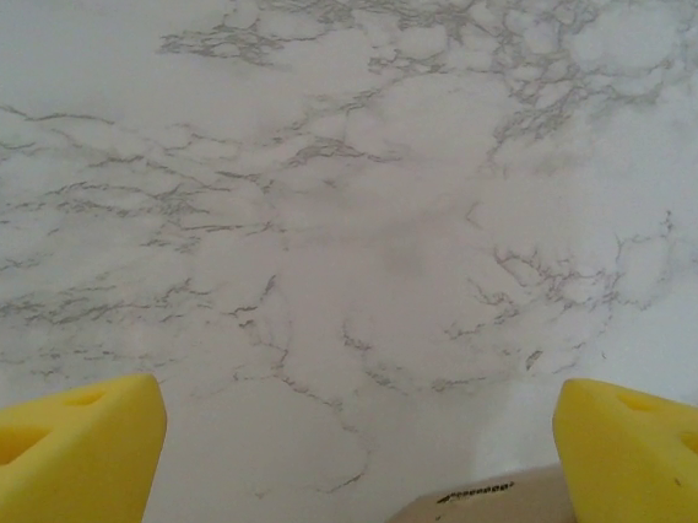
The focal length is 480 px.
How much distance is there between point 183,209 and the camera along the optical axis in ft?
0.766

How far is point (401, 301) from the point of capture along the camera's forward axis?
252mm

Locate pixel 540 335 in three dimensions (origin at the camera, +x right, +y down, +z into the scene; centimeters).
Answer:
(10.8, 4.2, 26.9)

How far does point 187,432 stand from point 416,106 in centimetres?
21.6

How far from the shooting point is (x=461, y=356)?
252mm

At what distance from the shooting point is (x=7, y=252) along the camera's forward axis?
20.8 centimetres

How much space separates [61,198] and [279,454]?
0.502ft

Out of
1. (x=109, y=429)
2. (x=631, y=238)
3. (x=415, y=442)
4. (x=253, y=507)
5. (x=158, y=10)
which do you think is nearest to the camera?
(x=109, y=429)

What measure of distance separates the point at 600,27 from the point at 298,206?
28.4 centimetres

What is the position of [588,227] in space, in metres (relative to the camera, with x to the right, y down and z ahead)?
(0.151, -0.021, 0.299)

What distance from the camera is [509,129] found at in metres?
0.303

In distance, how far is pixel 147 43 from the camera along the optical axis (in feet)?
0.825

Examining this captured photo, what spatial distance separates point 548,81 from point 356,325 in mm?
222

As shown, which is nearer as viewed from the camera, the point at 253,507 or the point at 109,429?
the point at 109,429

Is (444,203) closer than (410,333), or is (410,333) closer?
(410,333)

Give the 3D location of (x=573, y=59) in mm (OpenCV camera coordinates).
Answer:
(161, -145, 337)

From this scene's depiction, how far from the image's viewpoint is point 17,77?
0.229 m

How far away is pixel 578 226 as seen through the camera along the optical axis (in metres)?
0.297

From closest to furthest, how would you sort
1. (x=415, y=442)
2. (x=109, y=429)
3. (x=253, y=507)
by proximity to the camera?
(x=109, y=429) < (x=253, y=507) < (x=415, y=442)

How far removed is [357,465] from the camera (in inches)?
8.81

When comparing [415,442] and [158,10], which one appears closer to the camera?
[415,442]

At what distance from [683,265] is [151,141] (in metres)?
0.335

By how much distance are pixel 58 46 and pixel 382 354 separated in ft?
0.734
